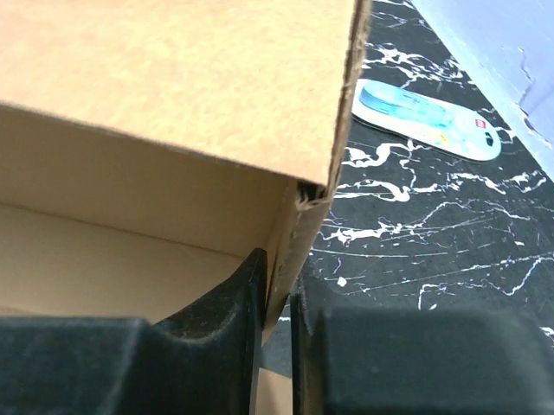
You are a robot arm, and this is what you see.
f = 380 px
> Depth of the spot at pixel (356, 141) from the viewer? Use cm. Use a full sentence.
The distance from the camera to the spot at pixel (356, 141) is 33.3 centimetres.
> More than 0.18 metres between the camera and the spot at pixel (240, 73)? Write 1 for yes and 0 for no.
0
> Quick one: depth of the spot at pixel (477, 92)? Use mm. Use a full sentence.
In this image, the depth of the spot at pixel (477, 92) is roughly 421 millimetres.
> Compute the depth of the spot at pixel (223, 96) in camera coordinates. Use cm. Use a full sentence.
The distance from the camera to the spot at pixel (223, 96) is 7.1 centimetres.
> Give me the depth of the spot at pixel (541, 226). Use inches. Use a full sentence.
The camera sees the spot at pixel (541, 226) at a depth of 12.4 inches.
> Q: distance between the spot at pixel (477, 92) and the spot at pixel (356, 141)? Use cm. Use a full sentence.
The segment joining the spot at pixel (477, 92) and the spot at pixel (356, 141) has a length of 19.8 centimetres.
